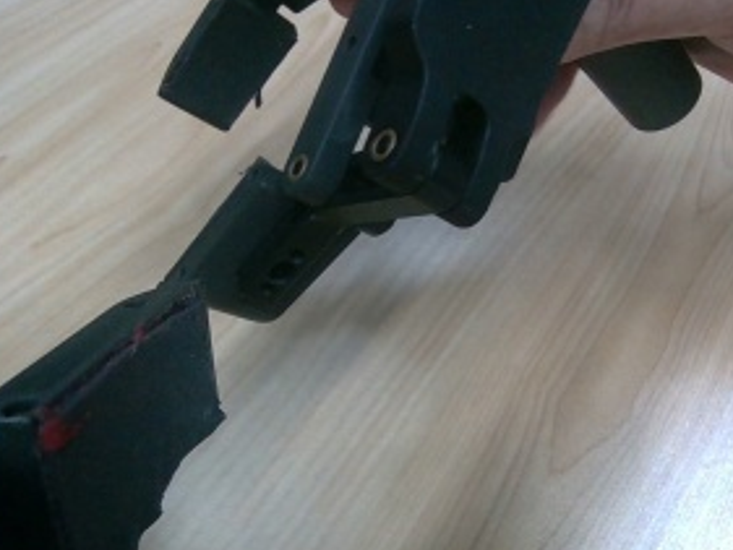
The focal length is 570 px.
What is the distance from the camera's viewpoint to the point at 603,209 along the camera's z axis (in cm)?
23.0

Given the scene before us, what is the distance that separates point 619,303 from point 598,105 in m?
0.11

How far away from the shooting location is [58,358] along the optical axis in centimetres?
6.9

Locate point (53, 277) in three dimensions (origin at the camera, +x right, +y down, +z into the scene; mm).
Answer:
(-127, 1, 247)

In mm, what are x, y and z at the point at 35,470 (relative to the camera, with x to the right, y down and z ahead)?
(-33, 19, 59)

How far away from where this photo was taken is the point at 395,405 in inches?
7.75

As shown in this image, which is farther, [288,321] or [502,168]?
[288,321]

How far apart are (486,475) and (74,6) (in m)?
0.35

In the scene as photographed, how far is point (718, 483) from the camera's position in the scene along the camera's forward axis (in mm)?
168

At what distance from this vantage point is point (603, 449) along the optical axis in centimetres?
17.9

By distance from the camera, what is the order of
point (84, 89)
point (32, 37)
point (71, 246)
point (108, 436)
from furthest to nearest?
point (32, 37) > point (84, 89) > point (71, 246) > point (108, 436)

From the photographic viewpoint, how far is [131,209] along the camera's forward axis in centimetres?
26.2

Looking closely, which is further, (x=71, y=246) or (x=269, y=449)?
(x=71, y=246)

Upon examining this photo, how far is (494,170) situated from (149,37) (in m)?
0.30

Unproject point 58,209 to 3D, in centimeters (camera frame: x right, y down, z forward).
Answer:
(-13.5, -2.9, 26.7)

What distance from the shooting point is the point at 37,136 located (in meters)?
0.29

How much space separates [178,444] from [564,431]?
0.14 meters

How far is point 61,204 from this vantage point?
10.57 inches

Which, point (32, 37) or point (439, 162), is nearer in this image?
point (439, 162)

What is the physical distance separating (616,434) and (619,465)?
1.0 cm

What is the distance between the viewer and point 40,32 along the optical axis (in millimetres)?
343

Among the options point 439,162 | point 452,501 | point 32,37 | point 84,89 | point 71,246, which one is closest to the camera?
point 439,162

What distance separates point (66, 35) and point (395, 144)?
0.32 m
